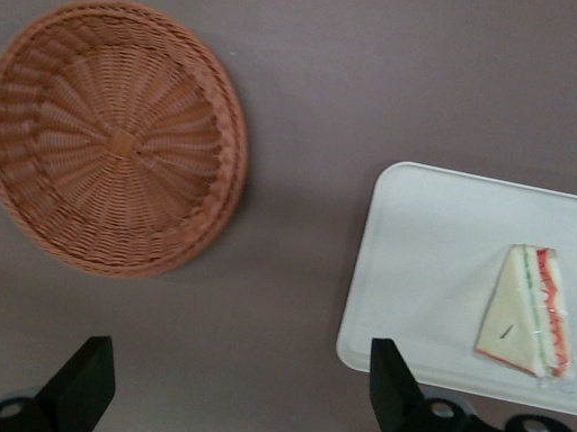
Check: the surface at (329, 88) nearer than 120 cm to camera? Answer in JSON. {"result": true}
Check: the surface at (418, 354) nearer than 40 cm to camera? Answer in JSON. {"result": false}
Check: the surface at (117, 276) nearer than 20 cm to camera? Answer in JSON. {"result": false}
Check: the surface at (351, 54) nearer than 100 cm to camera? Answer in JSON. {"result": true}
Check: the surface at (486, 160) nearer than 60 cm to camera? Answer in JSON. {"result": true}
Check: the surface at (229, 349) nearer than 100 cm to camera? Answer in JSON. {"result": true}
